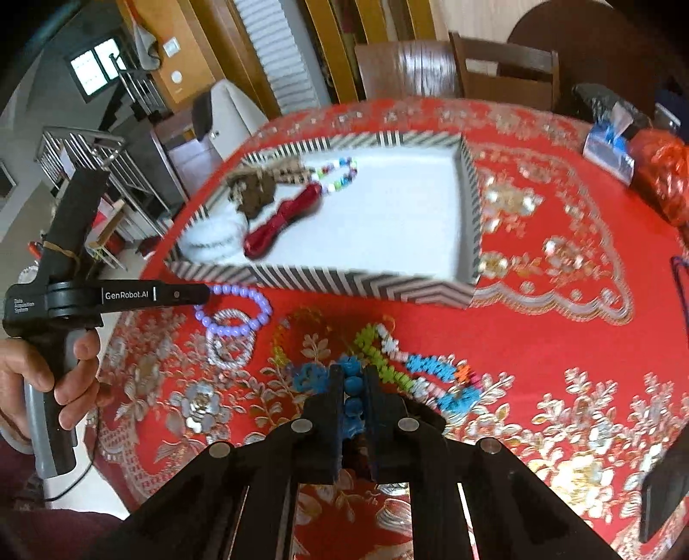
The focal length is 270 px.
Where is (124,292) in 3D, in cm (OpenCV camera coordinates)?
(-12.9, -0.8, 11.3)

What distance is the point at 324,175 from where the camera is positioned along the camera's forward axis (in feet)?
1.043

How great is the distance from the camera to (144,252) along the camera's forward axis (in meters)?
1.874

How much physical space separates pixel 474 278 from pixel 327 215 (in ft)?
0.566

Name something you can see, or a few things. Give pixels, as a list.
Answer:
- blue bead bracelet [351,394]
- silver bracelet [228,345]

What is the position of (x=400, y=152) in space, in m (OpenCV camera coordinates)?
(0.069, -0.200, 0.300)

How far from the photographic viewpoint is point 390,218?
250mm

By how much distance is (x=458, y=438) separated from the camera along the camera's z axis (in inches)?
5.70

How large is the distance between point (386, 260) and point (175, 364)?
23.1cm

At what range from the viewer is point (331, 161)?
334 millimetres

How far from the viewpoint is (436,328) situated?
18.6cm

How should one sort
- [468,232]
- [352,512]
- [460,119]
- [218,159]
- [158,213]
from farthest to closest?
1. [158,213]
2. [218,159]
3. [460,119]
4. [468,232]
5. [352,512]

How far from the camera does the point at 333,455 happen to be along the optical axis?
71 mm

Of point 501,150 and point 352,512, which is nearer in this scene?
point 352,512

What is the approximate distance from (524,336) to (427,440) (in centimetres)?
14.3

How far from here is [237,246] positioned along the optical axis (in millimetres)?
275

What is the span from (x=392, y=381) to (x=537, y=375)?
0.107 meters

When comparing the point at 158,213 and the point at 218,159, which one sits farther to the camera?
the point at 158,213
